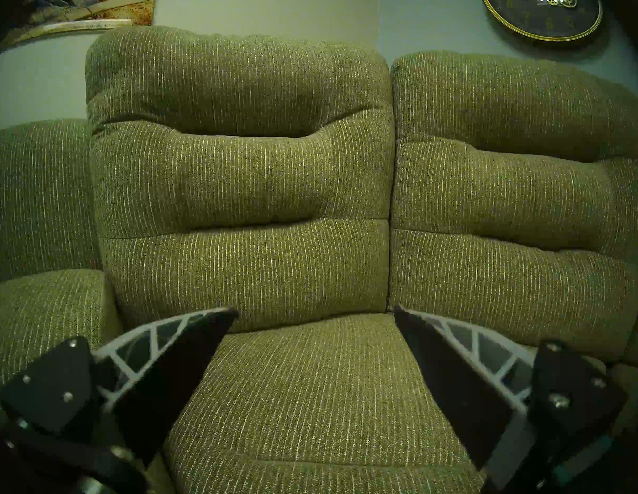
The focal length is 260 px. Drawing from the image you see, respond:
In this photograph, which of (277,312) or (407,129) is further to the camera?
(407,129)

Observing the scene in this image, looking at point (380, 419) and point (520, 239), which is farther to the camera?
point (520, 239)

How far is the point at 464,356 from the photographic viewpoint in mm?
70

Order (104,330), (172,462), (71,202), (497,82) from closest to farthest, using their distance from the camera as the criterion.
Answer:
1. (172,462)
2. (104,330)
3. (71,202)
4. (497,82)

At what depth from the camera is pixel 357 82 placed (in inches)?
21.51

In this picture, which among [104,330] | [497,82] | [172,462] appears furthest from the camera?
[497,82]

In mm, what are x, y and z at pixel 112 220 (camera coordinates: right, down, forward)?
(-381, -49, 422)

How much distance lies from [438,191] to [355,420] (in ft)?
1.503

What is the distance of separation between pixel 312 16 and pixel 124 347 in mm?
1409

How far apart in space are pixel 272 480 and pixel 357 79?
71.1cm

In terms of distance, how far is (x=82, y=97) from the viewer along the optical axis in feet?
1.944

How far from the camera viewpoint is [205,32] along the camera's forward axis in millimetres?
762

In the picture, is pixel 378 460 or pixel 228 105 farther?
pixel 228 105

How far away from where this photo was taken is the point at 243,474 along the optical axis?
223 millimetres

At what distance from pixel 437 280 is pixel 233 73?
1.973 feet

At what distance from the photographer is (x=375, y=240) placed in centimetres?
56.4

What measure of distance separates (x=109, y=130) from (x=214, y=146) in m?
0.208

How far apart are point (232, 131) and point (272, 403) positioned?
1.677 feet

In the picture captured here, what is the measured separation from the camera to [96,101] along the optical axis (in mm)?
407

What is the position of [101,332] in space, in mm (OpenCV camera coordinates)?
(-248, 99, 251)

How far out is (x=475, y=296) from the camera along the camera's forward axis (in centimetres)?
49.9

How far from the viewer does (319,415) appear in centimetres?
30.0

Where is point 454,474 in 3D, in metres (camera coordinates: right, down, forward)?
(0.145, 0.242, 0.221)
